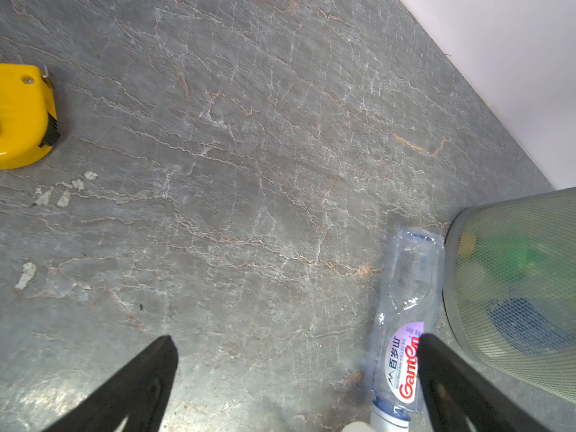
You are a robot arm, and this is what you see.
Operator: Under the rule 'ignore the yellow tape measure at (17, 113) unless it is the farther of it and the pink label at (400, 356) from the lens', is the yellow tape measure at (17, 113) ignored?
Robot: yes
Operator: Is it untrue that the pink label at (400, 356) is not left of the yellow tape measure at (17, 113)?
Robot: no
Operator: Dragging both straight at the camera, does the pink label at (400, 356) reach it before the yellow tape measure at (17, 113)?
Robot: no
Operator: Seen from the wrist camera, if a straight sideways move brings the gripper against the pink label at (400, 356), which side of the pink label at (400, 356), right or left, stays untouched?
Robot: right
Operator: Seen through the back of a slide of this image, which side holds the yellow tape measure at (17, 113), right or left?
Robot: right
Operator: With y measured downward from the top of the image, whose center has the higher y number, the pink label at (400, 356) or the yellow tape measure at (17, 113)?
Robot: the pink label
